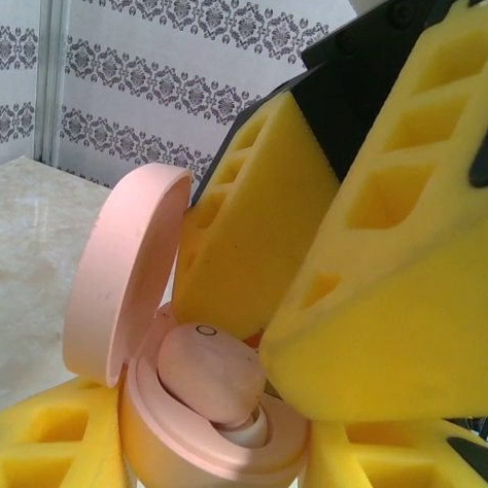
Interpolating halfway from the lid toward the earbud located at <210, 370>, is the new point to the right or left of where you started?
right
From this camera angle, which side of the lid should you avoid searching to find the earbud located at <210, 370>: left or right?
left
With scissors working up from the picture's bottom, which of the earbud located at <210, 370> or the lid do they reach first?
the earbud
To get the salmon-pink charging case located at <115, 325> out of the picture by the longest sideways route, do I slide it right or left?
right
